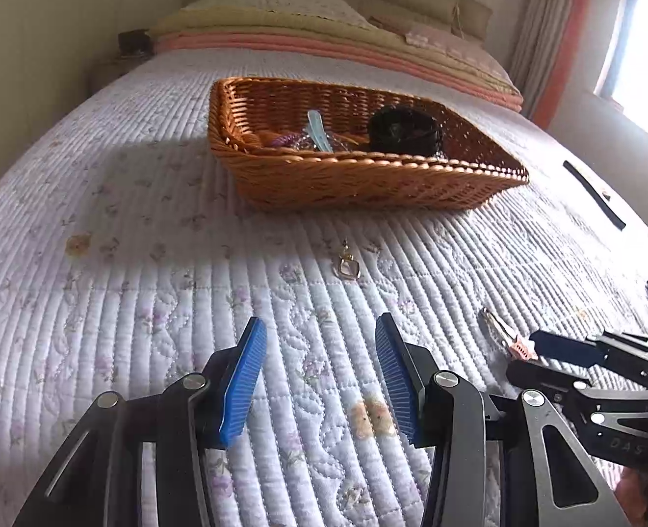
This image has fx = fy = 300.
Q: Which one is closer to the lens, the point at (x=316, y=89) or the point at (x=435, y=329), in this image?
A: the point at (x=435, y=329)
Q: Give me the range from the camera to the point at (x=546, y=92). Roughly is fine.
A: 55 inches
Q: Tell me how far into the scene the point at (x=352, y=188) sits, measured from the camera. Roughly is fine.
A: 8 inches
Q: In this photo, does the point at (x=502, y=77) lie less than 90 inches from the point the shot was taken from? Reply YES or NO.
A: YES
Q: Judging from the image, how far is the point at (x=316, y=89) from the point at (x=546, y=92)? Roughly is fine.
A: 83 inches
